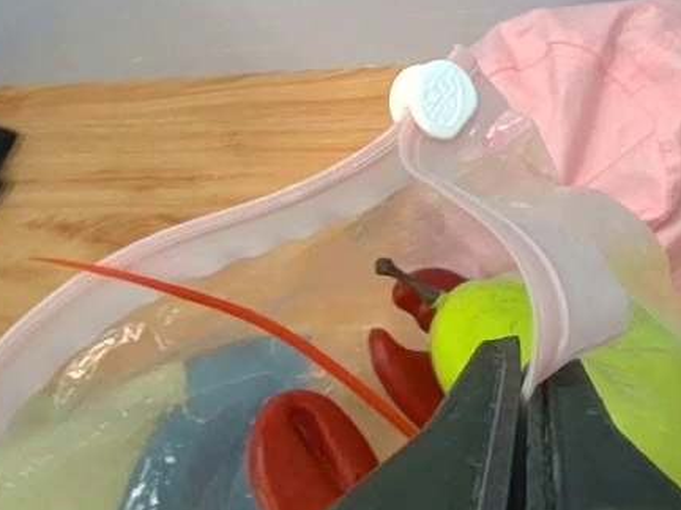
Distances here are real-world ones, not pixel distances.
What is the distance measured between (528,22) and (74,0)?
0.35 metres

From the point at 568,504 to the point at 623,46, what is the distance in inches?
18.58

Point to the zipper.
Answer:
[212,240]

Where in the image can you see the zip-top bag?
(117,402)

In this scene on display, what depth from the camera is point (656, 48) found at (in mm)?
514

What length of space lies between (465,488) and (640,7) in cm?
48.2

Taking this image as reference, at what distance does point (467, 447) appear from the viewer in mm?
104

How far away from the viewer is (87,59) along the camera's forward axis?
0.80 meters

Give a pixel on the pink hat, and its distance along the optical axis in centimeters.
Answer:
(659, 117), 51.0 centimeters

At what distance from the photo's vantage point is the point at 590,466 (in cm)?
9.5

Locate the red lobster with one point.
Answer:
[317, 460]

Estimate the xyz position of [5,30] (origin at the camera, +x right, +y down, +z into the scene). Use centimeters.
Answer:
(-23.7, -16.3, 78.9)

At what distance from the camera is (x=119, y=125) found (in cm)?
79.3

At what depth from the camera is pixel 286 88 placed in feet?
2.50

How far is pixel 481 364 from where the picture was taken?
137 mm

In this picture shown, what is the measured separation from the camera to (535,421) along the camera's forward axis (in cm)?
11.2

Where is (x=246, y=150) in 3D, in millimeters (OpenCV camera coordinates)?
(-62, -74, 743)
